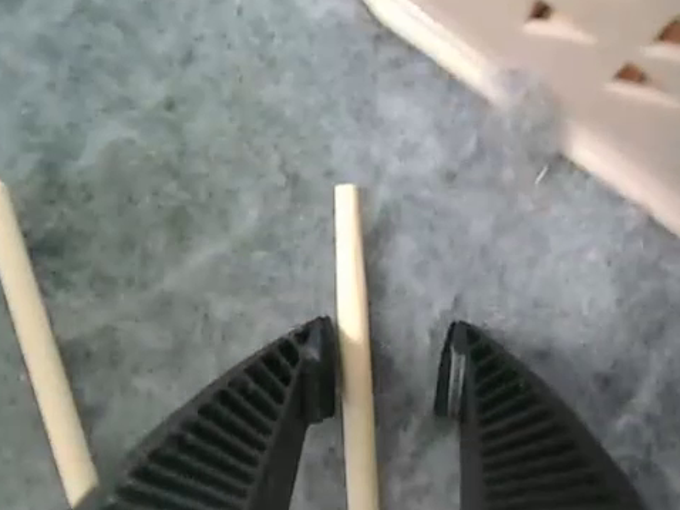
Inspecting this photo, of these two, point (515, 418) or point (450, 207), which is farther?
point (450, 207)

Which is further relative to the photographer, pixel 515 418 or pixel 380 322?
pixel 380 322

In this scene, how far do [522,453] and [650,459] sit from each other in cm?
4.6

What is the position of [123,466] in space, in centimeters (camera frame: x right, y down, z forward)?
(-2.9, 2.9, 9.0)

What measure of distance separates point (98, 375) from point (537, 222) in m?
0.092

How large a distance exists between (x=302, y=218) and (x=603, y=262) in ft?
0.196

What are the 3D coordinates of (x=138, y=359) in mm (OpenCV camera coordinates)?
(-40, 21, 131)

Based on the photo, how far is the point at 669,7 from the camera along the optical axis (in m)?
0.078

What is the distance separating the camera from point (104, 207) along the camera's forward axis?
0.133 m

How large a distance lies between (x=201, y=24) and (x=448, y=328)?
79 mm

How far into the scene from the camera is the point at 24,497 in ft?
0.431

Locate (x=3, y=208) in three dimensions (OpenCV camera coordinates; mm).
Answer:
(-67, -9, 132)

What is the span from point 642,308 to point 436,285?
40 millimetres

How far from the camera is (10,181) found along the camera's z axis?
0.135 meters

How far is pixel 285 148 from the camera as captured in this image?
130 millimetres

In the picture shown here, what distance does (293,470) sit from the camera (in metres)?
0.108

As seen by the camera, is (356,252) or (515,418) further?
(356,252)

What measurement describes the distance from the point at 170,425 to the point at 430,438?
52mm

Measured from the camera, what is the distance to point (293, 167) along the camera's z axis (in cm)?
13.0

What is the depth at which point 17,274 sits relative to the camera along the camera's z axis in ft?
0.430

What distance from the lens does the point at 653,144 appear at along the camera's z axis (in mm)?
109
